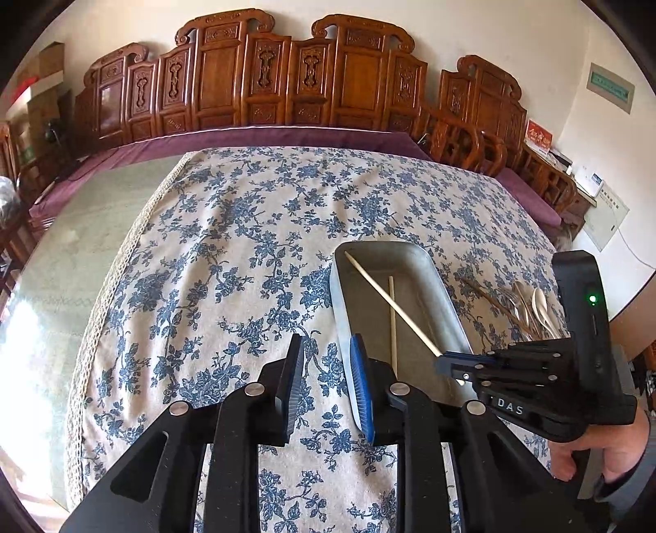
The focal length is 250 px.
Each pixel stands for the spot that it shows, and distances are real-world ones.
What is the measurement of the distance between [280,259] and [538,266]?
21.33 inches

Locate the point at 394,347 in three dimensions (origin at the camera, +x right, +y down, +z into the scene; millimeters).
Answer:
(75, 76, 269)

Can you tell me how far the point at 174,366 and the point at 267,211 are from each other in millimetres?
279

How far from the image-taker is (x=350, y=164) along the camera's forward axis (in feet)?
1.814

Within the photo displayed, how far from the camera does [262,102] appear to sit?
38.48 inches

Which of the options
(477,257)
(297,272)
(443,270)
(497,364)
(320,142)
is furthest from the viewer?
(320,142)

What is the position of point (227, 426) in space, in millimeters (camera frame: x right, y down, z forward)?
(-29, 43, 61)

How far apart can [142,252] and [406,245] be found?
1.266ft

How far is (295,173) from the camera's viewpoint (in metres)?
0.496

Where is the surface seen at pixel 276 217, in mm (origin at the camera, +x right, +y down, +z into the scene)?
(-82, -99, 393)

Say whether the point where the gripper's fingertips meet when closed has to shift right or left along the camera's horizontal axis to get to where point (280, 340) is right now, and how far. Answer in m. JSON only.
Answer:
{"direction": "left", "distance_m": 0.050}

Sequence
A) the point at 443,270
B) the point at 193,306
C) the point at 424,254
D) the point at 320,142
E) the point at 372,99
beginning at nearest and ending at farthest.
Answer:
the point at 193,306 < the point at 424,254 < the point at 443,270 < the point at 320,142 < the point at 372,99

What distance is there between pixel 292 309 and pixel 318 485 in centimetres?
19.4

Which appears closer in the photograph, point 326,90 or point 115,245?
point 115,245

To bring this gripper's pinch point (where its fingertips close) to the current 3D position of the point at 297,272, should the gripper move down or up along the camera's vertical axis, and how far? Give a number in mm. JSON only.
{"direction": "up", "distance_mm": 44}

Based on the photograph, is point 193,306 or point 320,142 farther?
point 320,142

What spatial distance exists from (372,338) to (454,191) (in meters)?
0.482

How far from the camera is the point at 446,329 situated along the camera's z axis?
0.258 m

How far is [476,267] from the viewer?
37.6 centimetres

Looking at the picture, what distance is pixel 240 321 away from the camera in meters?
0.270

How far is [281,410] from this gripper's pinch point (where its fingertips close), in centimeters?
5.9

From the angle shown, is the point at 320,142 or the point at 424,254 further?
the point at 320,142

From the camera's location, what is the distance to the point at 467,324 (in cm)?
30.2

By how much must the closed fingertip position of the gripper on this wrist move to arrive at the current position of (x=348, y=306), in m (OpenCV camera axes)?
(0.025, -0.003, 0.168)

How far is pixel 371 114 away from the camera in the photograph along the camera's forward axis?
3.501 feet

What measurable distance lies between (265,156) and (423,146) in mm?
862

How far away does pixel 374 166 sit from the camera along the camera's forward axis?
0.555m
